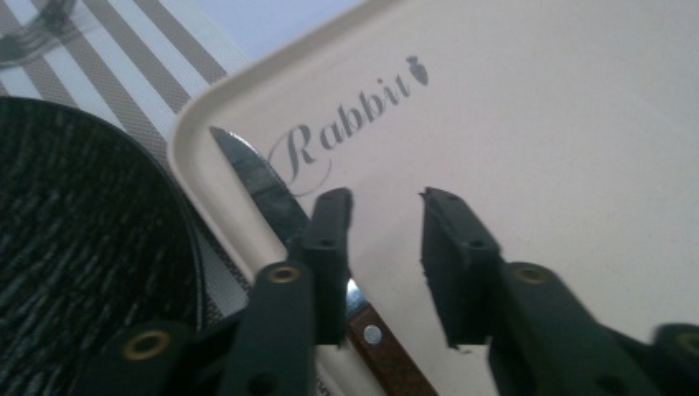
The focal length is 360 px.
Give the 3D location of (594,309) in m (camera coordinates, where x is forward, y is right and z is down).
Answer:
(0.135, 0.093, 0.042)

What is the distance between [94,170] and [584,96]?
227mm

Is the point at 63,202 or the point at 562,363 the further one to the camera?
the point at 63,202

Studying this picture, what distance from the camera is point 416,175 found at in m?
0.159

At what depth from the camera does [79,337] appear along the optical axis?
12.1 cm

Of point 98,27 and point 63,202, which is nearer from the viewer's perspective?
point 63,202

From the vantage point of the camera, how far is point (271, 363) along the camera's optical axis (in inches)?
1.97

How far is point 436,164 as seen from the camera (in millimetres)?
162

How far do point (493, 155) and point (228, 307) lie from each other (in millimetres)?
130

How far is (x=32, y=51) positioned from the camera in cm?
19.1

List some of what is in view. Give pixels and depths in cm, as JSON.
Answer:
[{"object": "knife", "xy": [259, 182], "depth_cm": 15.4}]

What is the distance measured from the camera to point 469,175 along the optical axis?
0.524ft

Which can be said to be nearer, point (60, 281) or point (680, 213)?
point (60, 281)

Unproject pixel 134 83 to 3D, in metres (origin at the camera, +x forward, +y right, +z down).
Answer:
(0.183, -0.111, -0.059)

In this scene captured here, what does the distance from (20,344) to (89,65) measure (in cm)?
13.9

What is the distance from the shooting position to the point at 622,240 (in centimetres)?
14.8

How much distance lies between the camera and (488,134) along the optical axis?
0.169 metres

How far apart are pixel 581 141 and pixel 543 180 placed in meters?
0.031
